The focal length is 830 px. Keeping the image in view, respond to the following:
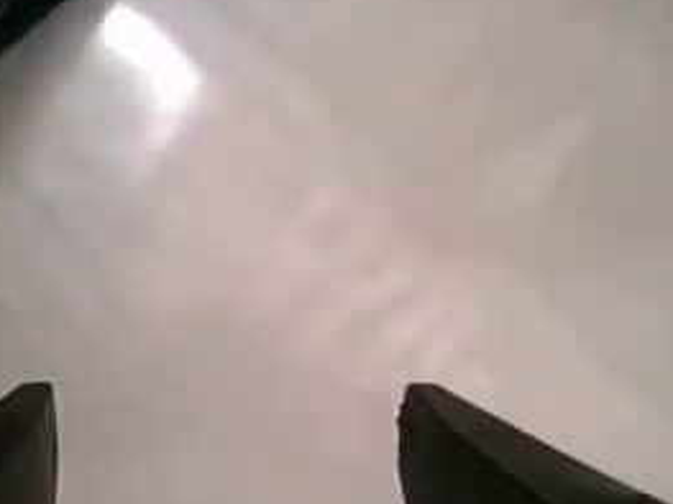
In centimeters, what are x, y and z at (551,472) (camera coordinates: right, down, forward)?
(2.0, 2.1, 8.5)

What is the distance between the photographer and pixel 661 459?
0.251 meters

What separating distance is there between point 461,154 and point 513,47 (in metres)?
0.033

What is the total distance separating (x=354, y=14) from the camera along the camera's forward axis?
229mm

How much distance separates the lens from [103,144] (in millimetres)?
206

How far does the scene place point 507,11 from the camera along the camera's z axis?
243mm

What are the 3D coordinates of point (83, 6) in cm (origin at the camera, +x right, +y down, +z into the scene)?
(-6.5, -6.3, 20.6)

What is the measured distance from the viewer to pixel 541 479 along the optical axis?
83 mm

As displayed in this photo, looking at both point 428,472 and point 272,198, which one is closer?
point 428,472

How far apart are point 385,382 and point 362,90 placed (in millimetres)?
78

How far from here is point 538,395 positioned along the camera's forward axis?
240 mm

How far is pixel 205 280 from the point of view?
213 mm

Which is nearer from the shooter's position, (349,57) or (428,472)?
(428,472)

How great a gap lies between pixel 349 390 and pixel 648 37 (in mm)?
129

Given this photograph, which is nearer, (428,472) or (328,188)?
(428,472)

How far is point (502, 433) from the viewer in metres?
0.095

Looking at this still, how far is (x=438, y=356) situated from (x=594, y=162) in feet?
0.228

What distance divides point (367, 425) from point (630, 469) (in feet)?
0.250

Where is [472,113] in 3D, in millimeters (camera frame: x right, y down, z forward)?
(35, -37, 238)

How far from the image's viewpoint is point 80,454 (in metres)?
0.200

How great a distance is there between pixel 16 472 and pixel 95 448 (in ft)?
0.436
